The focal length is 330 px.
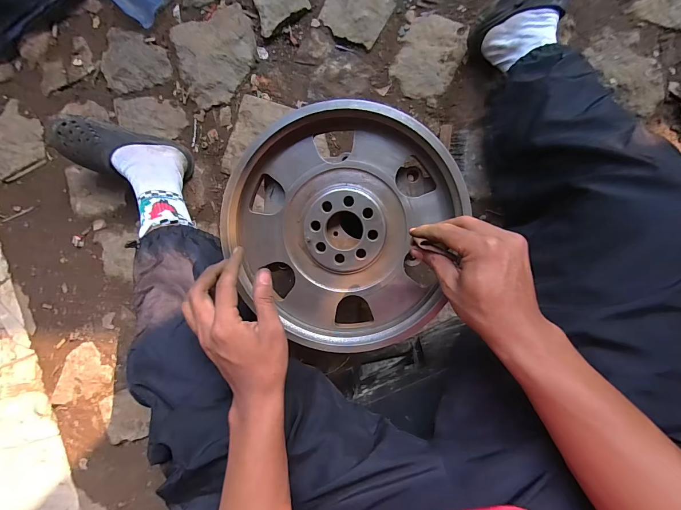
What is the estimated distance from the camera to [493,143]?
1.888ft

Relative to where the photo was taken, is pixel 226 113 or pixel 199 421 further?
pixel 226 113

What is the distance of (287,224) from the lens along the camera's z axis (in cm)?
43.6

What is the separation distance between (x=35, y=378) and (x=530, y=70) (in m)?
1.265

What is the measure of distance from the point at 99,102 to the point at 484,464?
39.36 inches

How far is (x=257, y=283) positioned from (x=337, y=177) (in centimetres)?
18.1

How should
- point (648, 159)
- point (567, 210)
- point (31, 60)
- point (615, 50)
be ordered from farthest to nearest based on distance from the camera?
point (31, 60) → point (615, 50) → point (567, 210) → point (648, 159)

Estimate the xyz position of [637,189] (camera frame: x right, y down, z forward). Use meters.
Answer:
(0.311, -0.069, 0.342)

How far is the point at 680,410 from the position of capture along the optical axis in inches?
11.84

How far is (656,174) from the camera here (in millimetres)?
338

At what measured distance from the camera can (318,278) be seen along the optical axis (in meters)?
0.443

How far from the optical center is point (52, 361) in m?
0.813

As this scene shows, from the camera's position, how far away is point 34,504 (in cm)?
80.7

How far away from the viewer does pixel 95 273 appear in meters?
0.811

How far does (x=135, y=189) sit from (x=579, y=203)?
729 millimetres

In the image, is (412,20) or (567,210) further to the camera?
(412,20)

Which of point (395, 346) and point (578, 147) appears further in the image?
point (395, 346)

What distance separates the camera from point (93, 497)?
0.777 m

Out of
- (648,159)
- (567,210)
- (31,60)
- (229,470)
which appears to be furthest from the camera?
(31,60)

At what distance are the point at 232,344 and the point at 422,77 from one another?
0.637m

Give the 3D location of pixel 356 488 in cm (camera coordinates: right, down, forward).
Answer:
(1.7, 25.5, 35.6)

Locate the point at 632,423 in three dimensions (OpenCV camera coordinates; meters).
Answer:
(0.226, 0.131, 0.252)

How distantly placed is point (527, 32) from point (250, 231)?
570 millimetres
